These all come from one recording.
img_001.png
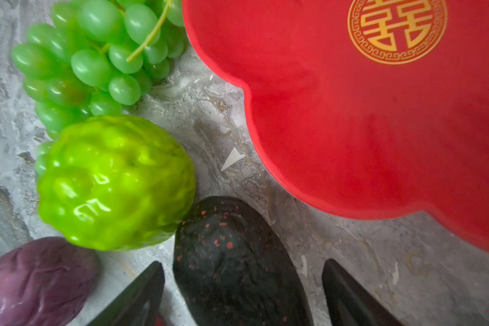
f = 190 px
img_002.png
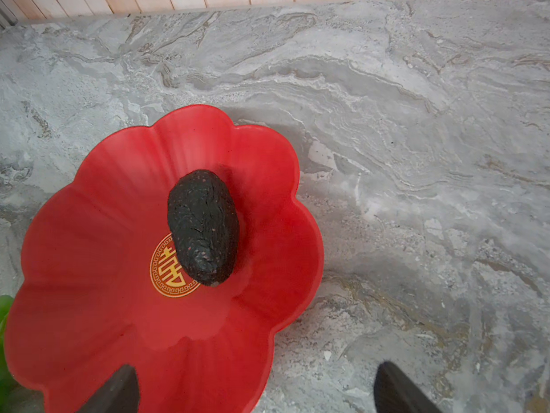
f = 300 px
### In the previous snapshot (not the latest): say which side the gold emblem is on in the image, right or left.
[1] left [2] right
[2] right

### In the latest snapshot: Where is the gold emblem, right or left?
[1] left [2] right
[1] left

